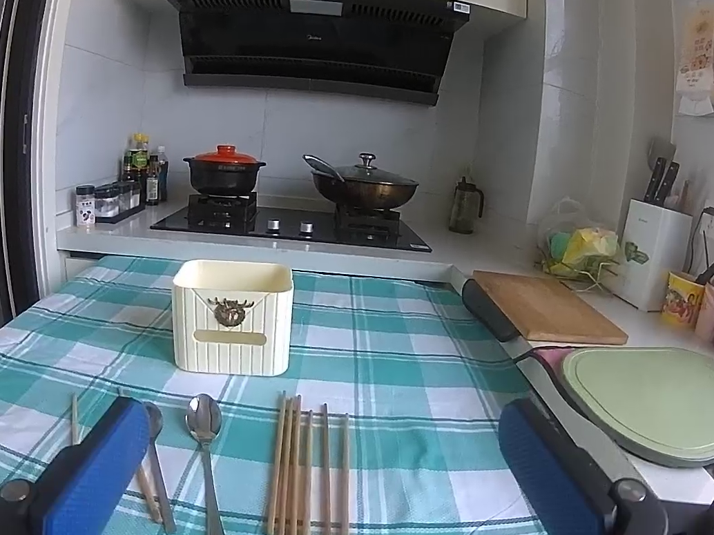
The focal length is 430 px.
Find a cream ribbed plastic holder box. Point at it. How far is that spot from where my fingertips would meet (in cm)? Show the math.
Where the fingertips would meet: pixel (326, 390), depth ≈ 12.9 cm
Cream ribbed plastic holder box: pixel (232, 308), depth ≈ 52.9 cm
Forward = object depth - fingertip depth = 52.9 - 12.9 = 40.0 cm
Right of the fingertips ≈ -11.5 cm
Down from the fingertips ≈ 0.9 cm
Total distance = √(forward² + right² + down²) = √(40.0² + (-11.5)² + 0.9²) = 41.6 cm
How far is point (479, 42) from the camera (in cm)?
134.5
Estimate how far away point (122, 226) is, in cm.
106.6
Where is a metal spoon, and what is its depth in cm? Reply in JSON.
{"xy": [201, 417], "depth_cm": 43.9}
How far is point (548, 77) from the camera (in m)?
0.94
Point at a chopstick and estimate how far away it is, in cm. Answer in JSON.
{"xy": [282, 411], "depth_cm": 48.9}
